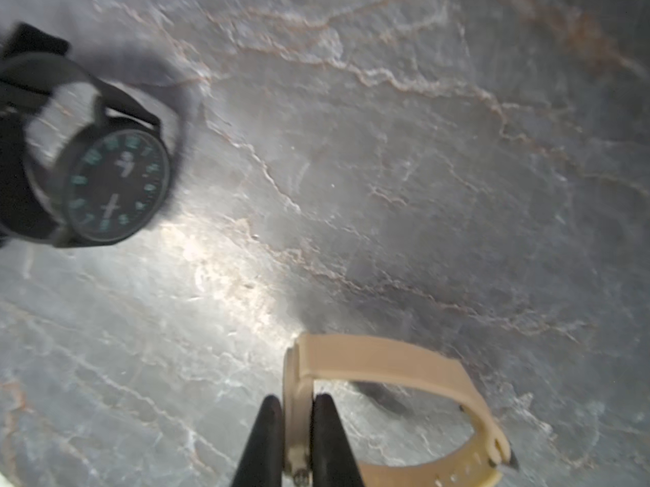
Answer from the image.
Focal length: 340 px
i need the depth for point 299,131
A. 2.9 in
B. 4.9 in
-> B.
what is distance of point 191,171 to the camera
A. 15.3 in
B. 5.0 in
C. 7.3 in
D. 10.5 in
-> B.
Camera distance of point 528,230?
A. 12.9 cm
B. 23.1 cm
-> A.
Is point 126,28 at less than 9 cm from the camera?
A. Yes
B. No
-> B.
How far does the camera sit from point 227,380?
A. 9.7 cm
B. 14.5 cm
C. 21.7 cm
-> B.
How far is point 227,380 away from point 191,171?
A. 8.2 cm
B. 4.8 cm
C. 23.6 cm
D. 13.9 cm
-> A.
